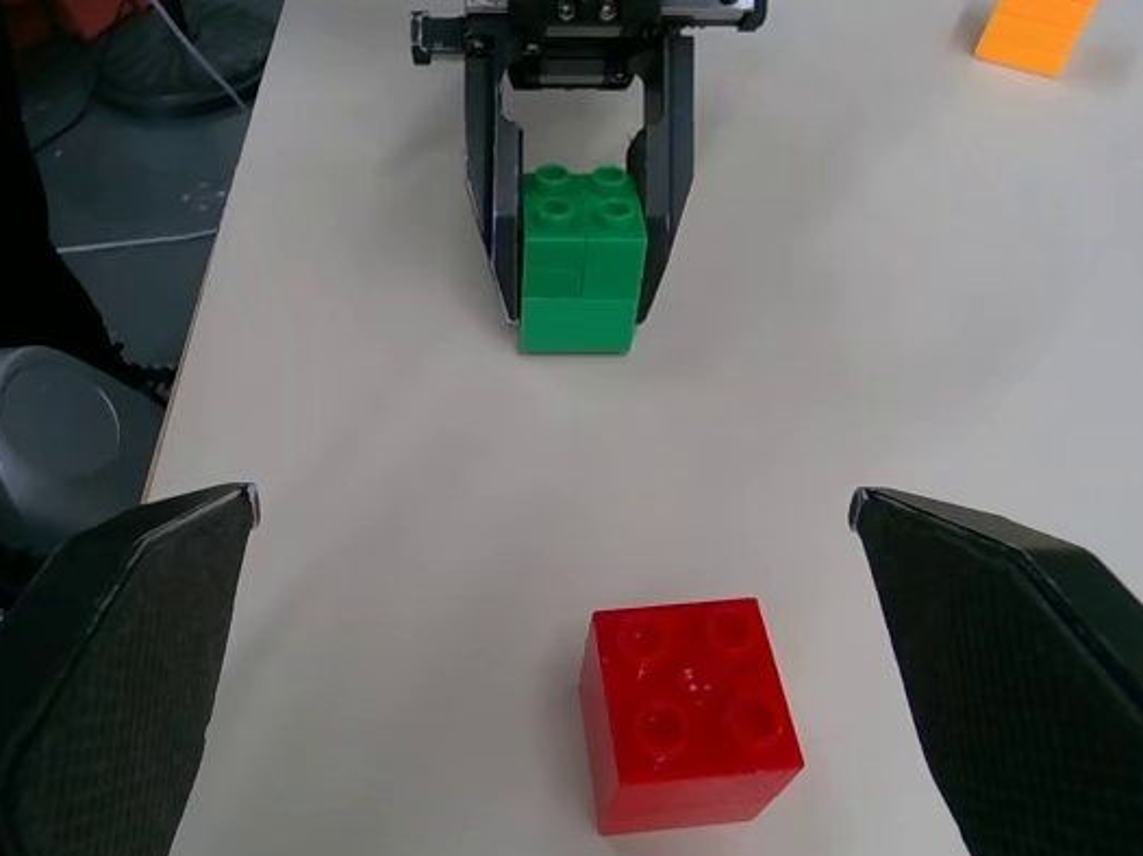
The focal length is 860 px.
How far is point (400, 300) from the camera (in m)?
0.250
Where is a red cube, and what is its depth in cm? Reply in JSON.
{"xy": [685, 715], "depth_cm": 14.2}
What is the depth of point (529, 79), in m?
0.239
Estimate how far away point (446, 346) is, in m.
0.240
